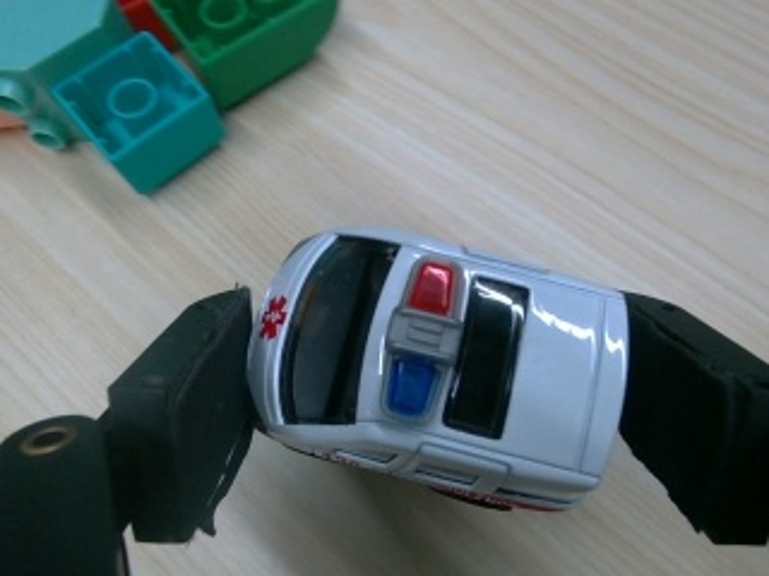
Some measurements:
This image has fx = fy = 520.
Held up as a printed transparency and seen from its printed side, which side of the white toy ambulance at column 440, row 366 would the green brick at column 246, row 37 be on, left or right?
Left.
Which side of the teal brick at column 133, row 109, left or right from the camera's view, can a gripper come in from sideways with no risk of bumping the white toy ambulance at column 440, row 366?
Left.
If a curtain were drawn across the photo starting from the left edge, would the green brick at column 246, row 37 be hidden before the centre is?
Yes.
